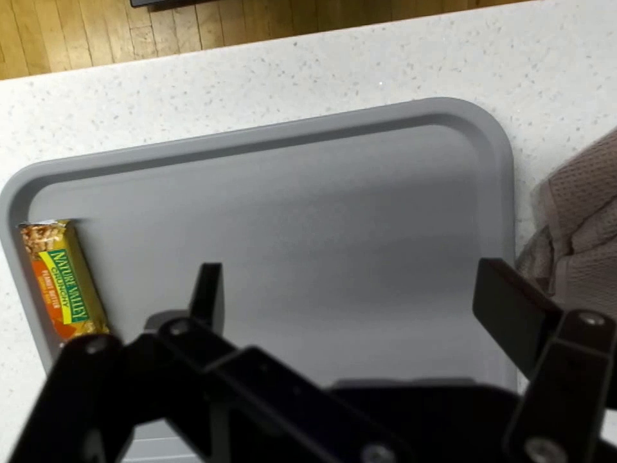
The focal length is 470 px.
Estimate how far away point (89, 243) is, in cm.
40.8
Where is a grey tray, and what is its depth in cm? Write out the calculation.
Position in the image: (347, 208)
Edge pixels: (5, 250), (513, 243)
Size in pixels = √((513 − 5)² + (250 − 243)²) = 508 px
Real size ≈ 41.4 cm
Distance from the camera = focal length × real size ÷ size in pixels = 470 × 41.4 ÷ 508 = 38.3 cm
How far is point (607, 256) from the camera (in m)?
0.331
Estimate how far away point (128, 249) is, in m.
0.407
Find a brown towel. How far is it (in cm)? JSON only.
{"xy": [595, 253], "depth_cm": 33.4}
